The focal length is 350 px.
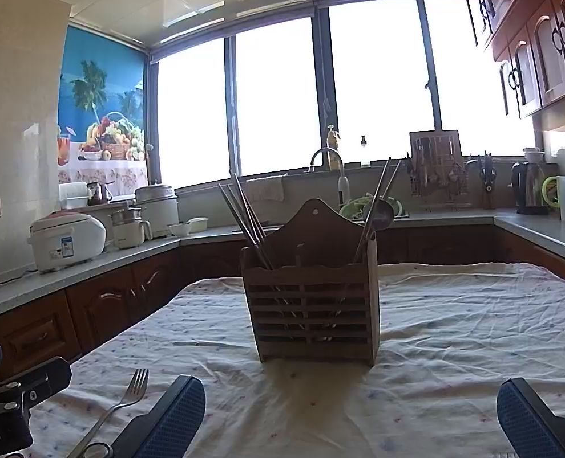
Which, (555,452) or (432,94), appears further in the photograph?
(432,94)

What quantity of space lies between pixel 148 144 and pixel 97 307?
1.657m

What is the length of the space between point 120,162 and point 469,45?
7.773ft

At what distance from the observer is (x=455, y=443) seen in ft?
0.660

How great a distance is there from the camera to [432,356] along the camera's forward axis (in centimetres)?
34.5

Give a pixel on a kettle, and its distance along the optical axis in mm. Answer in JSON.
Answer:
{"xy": [530, 188], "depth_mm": 1174}

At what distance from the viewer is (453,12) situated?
177.2 cm

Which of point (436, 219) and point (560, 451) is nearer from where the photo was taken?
point (560, 451)

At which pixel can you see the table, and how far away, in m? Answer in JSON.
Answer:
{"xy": [541, 342], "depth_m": 0.308}

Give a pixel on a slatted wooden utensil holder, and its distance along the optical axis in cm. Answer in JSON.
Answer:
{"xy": [316, 299], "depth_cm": 37.0}

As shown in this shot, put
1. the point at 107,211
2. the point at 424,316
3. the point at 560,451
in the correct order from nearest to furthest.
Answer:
1. the point at 560,451
2. the point at 424,316
3. the point at 107,211

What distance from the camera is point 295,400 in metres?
0.307

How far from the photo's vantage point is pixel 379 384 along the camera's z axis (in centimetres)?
30.9

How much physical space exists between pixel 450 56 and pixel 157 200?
1941 mm

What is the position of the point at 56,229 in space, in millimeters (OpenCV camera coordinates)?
(-912, -30, 1199)

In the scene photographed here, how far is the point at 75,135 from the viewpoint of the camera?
5.902ft

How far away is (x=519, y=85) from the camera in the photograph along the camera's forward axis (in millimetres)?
1317

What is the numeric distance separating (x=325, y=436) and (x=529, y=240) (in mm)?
868

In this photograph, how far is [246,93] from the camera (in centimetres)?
229.8

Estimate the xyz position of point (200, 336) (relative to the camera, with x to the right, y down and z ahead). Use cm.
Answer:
(-12.9, 15.9, 50.7)
